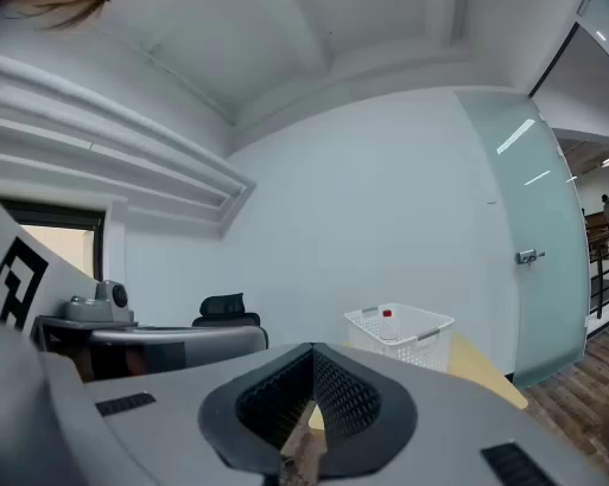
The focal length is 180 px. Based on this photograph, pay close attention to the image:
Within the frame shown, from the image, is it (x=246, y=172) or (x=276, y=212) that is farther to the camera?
(x=246, y=172)

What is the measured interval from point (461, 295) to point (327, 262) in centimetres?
98.2

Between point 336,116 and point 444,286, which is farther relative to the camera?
point 336,116

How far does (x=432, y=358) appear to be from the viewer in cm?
38.4

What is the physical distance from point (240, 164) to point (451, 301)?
2.151m

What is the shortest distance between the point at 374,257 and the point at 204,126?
6.833 ft

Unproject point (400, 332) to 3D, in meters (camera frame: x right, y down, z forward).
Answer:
(0.426, 0.398, 0.677)

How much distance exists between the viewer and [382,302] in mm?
1126

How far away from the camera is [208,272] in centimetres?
153.6

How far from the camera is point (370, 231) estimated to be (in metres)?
1.195

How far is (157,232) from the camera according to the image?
118.2 cm

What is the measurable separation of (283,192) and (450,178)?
4.235ft

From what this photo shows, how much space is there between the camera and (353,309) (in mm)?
1200

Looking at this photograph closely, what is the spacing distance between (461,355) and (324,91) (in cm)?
232.0

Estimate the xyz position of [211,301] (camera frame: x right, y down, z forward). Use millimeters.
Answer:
(-644, 399, 1133)

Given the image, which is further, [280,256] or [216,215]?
[216,215]

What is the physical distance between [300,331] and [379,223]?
3.354 ft

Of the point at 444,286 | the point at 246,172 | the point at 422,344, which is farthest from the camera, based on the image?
the point at 246,172

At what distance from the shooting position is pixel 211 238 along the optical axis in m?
1.626

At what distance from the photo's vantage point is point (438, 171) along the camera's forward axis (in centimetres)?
103.6

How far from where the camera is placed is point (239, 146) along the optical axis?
1856 millimetres

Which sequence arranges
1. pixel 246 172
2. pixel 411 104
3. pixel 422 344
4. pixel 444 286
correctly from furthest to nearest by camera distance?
pixel 246 172
pixel 411 104
pixel 444 286
pixel 422 344

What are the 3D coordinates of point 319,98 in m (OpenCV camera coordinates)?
(0.137, -1.473, 1.554)
